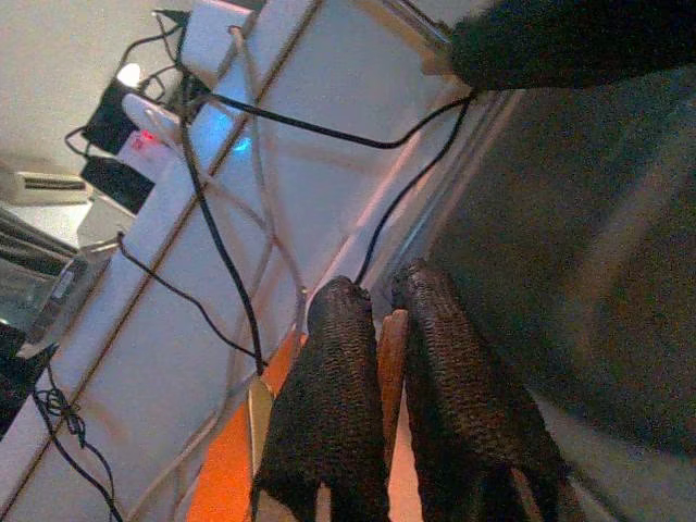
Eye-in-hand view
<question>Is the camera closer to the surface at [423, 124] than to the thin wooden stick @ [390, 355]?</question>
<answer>No.</answer>
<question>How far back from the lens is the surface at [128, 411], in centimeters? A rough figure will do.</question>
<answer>Approx. 46 centimeters.</answer>
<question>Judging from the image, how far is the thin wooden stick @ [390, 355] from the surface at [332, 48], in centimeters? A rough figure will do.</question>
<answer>Approx. 42 centimeters.</answer>
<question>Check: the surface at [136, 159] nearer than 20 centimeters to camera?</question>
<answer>No.</answer>
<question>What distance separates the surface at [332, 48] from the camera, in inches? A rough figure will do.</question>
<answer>Approx. 17 inches.</answer>
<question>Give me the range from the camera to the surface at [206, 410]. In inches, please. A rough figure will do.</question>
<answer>Approx. 19 inches.</answer>
